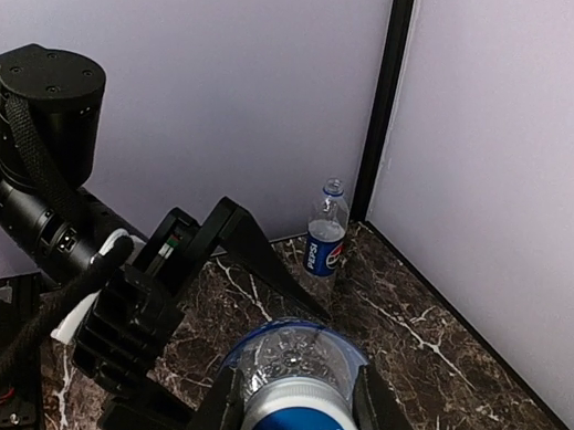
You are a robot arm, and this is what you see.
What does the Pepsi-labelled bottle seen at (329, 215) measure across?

5.7 cm

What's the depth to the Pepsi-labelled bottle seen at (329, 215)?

57.1 cm

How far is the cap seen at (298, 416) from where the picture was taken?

6.7 cm

